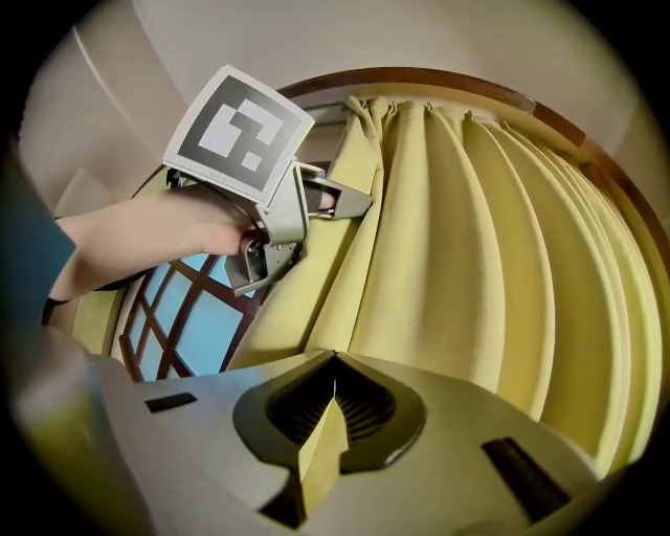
Input: Measure the point at [429, 205] to the point at [257, 254], straight line. Use centimeters. Tell me briefly.
Output: The real-world distance between the point at [429, 205] and the point at [257, 254] is approximately 18.9 cm.
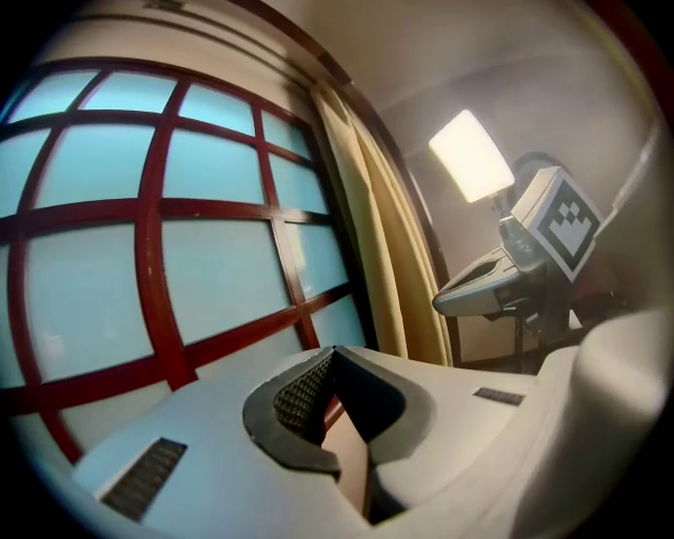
Input: Measure the point at [200, 178] to the point at [237, 164], straight line. Use centimeters. Tell me briefly.
Output: The real-world distance between the point at [200, 178] and the point at [237, 164] is approximately 11.3 cm.
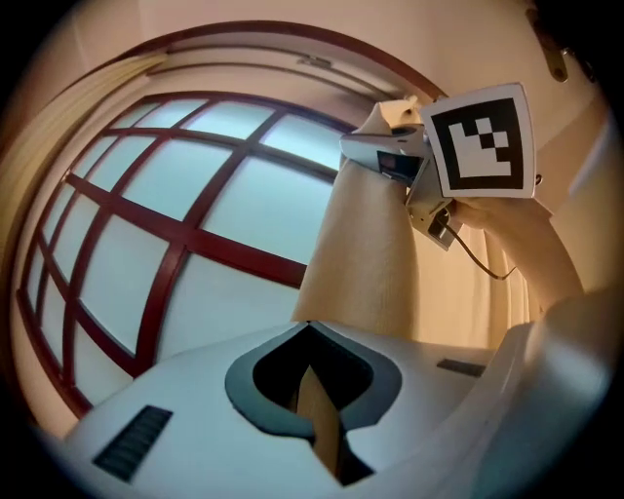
Input: Measure the point at [247, 182] to the point at [231, 156], straight line. Use centimeters. Tell me briefly.
Output: The real-world distance between the point at [247, 182] and the point at [231, 156] is approximately 9.2 cm.
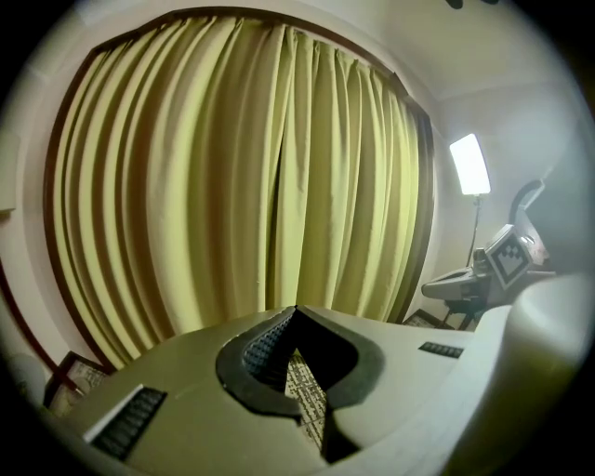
Input: Measure the point at [298, 213] to the point at [223, 238], straight line. Use centimeters. Tell me briefly.
Output: The real-world distance between the point at [298, 213] and the point at [223, 238] is approximately 33.9 cm.
